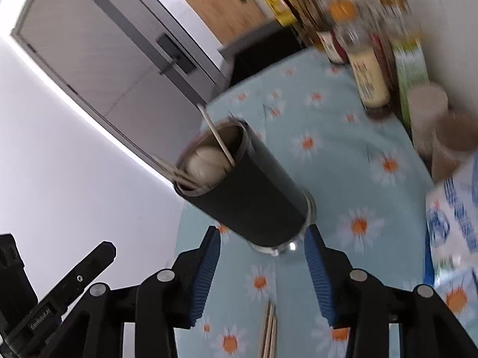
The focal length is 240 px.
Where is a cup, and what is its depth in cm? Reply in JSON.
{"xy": [257, 201], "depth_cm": 24.5}
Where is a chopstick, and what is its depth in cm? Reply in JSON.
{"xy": [213, 128], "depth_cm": 27.5}
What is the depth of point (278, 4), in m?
0.844
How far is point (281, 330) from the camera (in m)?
0.247
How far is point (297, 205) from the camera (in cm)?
29.8
